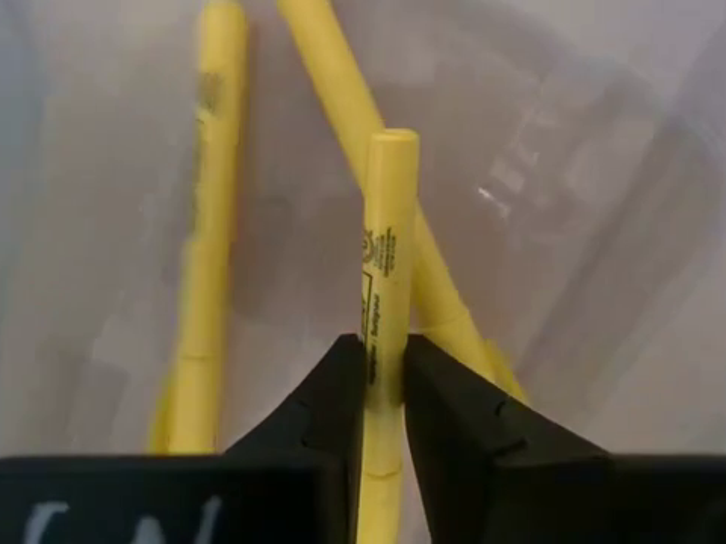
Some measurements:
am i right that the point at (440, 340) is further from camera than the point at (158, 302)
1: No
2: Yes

1: No

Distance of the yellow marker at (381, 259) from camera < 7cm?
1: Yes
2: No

2: No

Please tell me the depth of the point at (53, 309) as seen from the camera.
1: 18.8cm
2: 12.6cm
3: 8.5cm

2: 12.6cm

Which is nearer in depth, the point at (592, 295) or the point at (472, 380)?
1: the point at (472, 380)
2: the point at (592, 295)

1: the point at (472, 380)

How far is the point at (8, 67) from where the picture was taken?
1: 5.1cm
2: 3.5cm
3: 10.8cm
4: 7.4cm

3: 10.8cm

